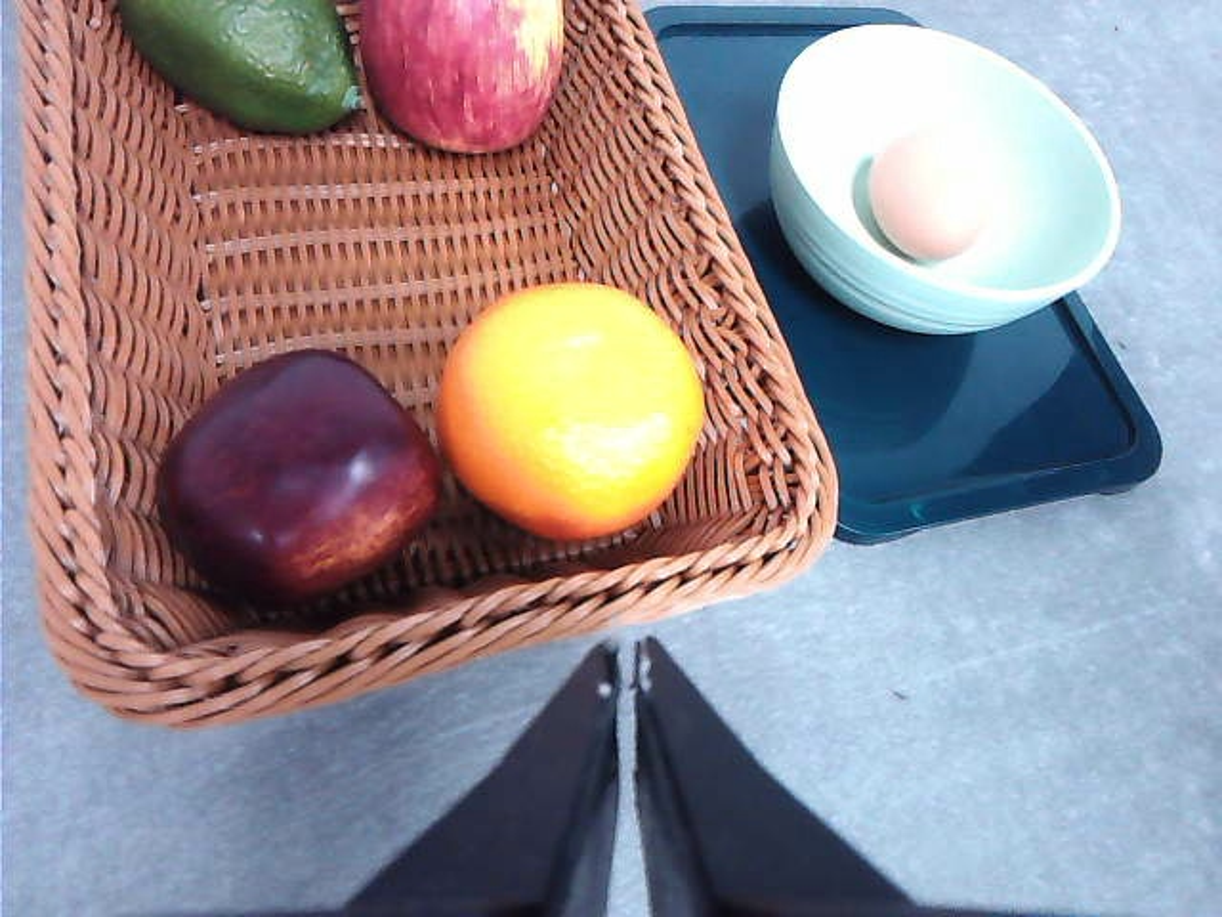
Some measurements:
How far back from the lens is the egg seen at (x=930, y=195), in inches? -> 14.1 inches
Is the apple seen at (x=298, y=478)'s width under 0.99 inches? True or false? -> false
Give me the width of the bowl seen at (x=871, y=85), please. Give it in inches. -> 5.6 inches
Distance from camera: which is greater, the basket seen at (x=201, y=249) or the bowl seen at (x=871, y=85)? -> the bowl
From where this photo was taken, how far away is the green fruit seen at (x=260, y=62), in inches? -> 11.3 inches
